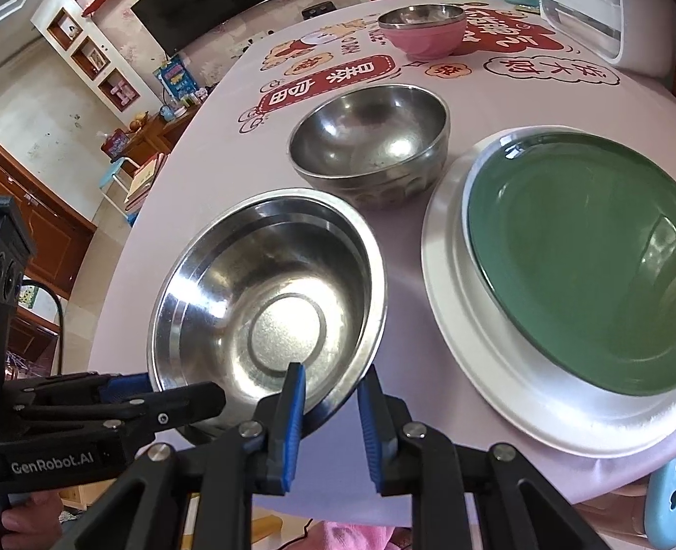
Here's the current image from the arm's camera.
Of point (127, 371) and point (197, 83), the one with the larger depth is point (197, 83).
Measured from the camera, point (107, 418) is 80 millimetres away.
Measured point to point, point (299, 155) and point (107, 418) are 187 millimetres apart.
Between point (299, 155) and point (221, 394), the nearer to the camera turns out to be point (221, 394).
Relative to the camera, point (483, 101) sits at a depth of 242 millimetres.
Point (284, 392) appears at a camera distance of 96 millimetres.
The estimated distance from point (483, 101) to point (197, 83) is 2572 millimetres.
